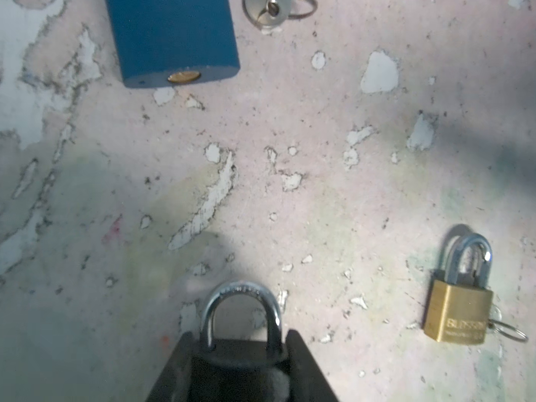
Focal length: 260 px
Q1. To reach the black padlock at pixel x=240, y=360, which vertical direction in the picture must the blue padlock at pixel x=166, y=11 travel? Format: JSON
A1. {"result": "down"}

Q2. Horizontally in the image, which side of the blue padlock at pixel x=166, y=11 is the gripper on? Format: JSON
A2. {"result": "right"}

Q3. As the frame is displayed, does the brass padlock at pixel x=457, y=312 sit down or up from the blue padlock at pixel x=166, y=11? Format: JSON
A3. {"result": "down"}

Q4. To get to the blue padlock at pixel x=166, y=11 in this view, which way must the brass padlock at pixel x=457, y=312 slide, left or right? Format: JSON
A4. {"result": "left"}

Q5. do the fingertips undershoot the brass padlock at pixel x=457, y=312 when the gripper goes 0.06 m forward? Format: JSON
A5. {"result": false}

Q6. Across the image, toward the brass padlock at pixel x=457, y=312, which way does the black padlock at pixel x=240, y=360 need to go? Left or right? Format: JSON
A6. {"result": "right"}

Q7. If the brass padlock at pixel x=457, y=312 were pushed to the black padlock at pixel x=240, y=360, would it move closer to the viewer or farther from the viewer? Format: JSON
A7. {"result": "closer"}

Q8. If the gripper moves 0.069 m forward, will its fingertips overshoot the blue padlock at pixel x=166, y=11? Format: JSON
A8. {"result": true}

